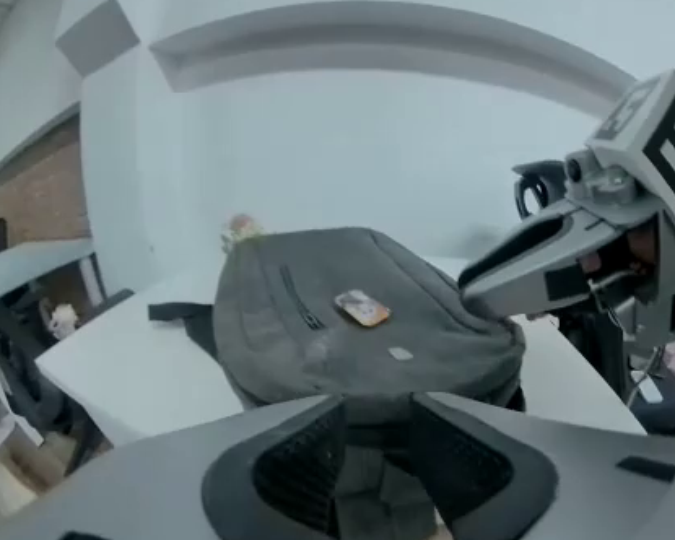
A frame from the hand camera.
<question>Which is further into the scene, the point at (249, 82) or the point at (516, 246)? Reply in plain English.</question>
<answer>Between the point at (516, 246) and the point at (249, 82), the one that lies farther from the camera is the point at (249, 82).</answer>
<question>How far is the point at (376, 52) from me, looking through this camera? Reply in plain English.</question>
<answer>The range from the camera to the point at (376, 52) is 64 cm.</answer>
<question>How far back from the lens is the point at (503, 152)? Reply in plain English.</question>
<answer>The distance between the lens and the point at (503, 152) is 67 cm.</answer>
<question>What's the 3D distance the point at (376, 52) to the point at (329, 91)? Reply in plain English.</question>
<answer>distance from the point at (376, 52) to the point at (329, 91) is roughly 20 cm</answer>
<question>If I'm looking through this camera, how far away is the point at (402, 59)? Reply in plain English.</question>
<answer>The camera is separated from the point at (402, 59) by 63 cm.</answer>
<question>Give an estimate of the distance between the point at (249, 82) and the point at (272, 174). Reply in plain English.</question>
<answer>The point at (272, 174) lies at a distance from the point at (249, 82) of about 34 cm.</answer>
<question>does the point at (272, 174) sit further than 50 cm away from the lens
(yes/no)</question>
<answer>Yes</answer>
